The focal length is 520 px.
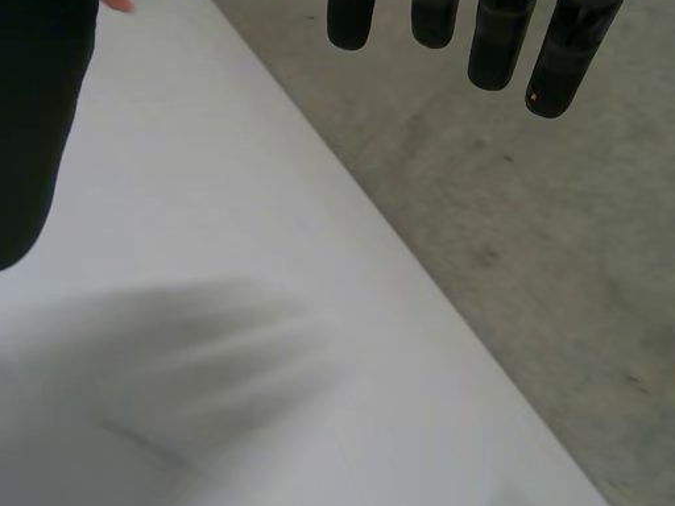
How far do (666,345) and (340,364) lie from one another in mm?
416

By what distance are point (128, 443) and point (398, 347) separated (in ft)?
0.895

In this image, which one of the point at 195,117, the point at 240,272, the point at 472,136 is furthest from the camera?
the point at 472,136

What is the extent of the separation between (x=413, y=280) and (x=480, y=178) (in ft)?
0.521

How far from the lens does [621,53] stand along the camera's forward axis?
1.873ft

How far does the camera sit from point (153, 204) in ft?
0.996

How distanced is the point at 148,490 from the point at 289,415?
0.309 feet

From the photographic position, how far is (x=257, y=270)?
0.343m

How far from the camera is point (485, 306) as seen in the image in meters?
0.645

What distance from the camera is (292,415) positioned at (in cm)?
27.2

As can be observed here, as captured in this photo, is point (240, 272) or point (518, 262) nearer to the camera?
point (240, 272)

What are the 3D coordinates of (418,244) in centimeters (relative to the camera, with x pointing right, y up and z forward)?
(10.5, 1.2, 68.0)

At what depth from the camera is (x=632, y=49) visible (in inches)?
22.29

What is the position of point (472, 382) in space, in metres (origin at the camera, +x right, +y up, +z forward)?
(0.133, -0.127, 0.517)

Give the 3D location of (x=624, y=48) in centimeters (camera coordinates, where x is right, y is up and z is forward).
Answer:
(32.0, 22.9, 57.0)

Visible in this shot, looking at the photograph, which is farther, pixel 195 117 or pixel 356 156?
pixel 356 156

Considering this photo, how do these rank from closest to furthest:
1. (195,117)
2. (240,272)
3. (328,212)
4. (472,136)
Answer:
(240,272) < (195,117) < (328,212) < (472,136)

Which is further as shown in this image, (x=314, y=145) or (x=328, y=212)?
(x=314, y=145)

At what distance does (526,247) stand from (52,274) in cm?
53.4

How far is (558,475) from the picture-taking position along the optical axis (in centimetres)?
52.6

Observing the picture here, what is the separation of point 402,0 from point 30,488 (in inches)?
26.95

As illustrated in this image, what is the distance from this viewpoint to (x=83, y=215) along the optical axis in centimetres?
25.4

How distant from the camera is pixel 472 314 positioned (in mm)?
652
